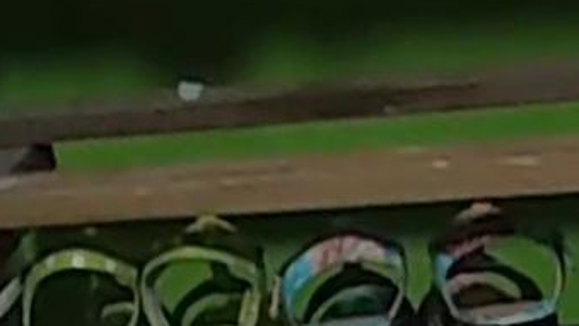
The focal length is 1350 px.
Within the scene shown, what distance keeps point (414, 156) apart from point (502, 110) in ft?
0.518

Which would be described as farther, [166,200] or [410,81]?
[410,81]

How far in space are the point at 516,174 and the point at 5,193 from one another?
31.8cm

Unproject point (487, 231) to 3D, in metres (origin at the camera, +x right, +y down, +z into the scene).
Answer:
(0.124, 0.043, 0.846)

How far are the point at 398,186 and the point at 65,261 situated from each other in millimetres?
226

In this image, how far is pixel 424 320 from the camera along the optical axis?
0.962m

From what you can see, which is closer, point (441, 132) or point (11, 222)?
point (11, 222)

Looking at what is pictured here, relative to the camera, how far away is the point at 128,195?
0.834m

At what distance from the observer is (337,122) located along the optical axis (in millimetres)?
944

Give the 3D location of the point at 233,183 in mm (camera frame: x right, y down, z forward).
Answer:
(-34, 13, 821)

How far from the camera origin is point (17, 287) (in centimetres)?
90.7

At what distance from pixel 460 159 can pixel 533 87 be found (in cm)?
17.2

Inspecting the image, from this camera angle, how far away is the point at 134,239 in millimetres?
863

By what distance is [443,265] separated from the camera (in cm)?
86.9

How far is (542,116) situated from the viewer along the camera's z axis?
3.038ft

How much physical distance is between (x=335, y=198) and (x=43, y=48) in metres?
0.590

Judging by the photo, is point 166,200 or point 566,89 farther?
point 566,89

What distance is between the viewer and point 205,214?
2.757 ft

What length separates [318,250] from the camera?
2.749 ft

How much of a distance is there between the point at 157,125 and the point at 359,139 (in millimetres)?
152

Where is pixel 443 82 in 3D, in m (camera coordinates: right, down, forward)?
(0.106, -0.055, 0.934)
